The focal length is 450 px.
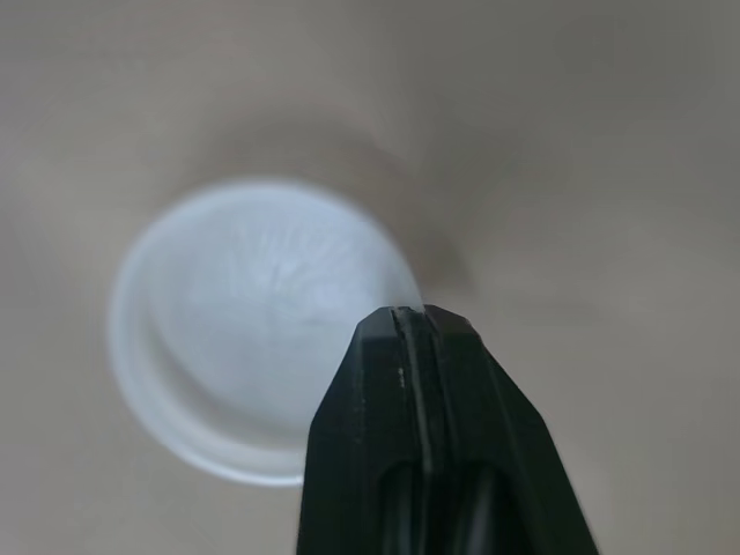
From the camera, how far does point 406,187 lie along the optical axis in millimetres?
105

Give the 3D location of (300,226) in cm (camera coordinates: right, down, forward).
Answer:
(-1.6, -1.2, 10.3)

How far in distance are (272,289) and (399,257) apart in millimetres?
32

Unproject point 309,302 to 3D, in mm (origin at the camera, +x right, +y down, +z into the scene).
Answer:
(-15, 6, 108)

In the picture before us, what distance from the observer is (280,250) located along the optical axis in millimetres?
104

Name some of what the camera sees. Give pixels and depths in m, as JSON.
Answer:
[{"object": "round white lid", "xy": [242, 347], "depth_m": 0.112}]

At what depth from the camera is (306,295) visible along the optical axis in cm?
10.8

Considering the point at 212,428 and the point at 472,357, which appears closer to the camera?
the point at 472,357

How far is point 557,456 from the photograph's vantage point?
6.2cm

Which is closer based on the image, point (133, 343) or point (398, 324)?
point (398, 324)

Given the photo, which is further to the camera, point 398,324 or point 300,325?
point 300,325

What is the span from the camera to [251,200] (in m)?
0.103

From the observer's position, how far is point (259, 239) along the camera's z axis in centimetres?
10.2

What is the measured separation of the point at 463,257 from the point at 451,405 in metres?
0.052

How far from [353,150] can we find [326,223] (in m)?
0.018

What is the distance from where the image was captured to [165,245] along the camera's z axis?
0.101 metres

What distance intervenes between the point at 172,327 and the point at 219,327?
0.037ft

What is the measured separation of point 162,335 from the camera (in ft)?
0.365
